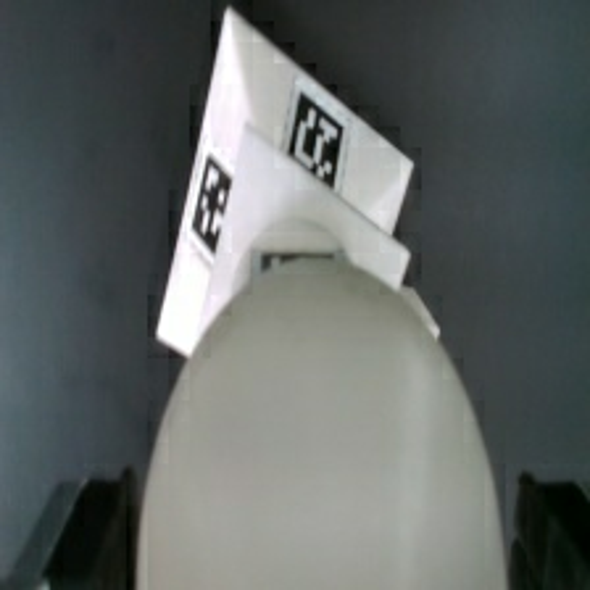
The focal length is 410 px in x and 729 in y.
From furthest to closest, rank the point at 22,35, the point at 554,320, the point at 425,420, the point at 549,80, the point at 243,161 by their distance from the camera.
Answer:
the point at 554,320 → the point at 549,80 → the point at 22,35 → the point at 243,161 → the point at 425,420

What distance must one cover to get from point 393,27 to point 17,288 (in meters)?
0.178

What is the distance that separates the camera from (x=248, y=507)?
0.223 feet

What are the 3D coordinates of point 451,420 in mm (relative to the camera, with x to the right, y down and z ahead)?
(26, 13, 72)

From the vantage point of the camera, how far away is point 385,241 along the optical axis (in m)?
0.132

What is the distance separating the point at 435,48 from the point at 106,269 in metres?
0.157

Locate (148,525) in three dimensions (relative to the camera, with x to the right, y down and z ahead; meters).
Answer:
(-0.026, 0.023, 0.071)

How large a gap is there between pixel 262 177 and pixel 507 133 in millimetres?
130

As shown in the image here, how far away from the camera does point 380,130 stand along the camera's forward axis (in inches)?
7.42

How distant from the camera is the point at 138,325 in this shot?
0.633 feet

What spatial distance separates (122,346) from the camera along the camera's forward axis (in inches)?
7.63

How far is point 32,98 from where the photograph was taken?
0.567ft

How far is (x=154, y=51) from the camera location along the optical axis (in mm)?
174

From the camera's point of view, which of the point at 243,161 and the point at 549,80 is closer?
the point at 243,161

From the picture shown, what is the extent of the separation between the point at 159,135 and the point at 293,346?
13.1cm

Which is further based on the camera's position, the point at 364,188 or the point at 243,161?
the point at 364,188

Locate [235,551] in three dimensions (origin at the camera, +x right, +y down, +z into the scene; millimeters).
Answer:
(-10, 24, 67)

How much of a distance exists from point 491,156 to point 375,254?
0.096m

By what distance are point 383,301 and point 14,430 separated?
19.7 centimetres

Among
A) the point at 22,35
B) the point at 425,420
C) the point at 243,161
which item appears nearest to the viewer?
the point at 425,420

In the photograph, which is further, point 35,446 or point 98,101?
point 35,446

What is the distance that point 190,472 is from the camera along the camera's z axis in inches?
2.70

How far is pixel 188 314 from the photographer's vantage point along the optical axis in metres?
0.177
